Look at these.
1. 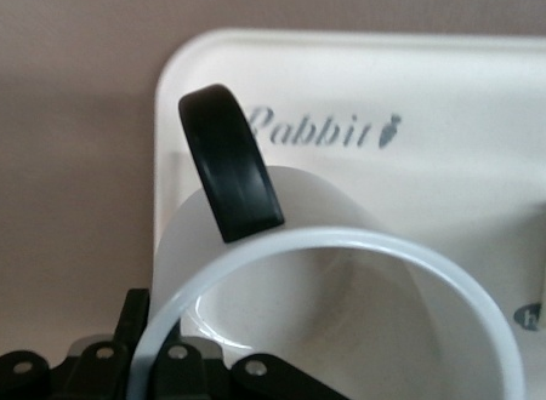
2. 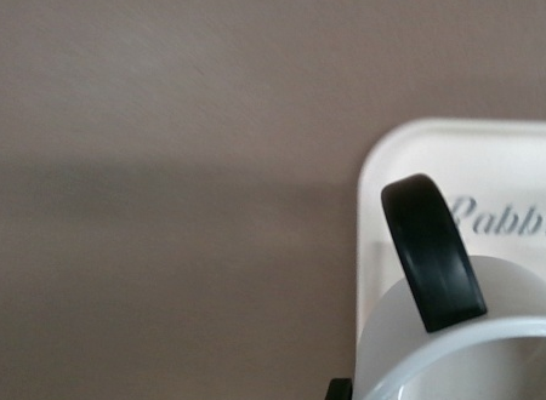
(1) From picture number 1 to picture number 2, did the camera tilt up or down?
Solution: up
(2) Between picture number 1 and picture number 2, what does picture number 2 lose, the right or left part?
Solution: right
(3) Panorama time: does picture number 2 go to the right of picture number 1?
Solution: no
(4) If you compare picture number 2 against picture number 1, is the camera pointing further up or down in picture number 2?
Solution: up
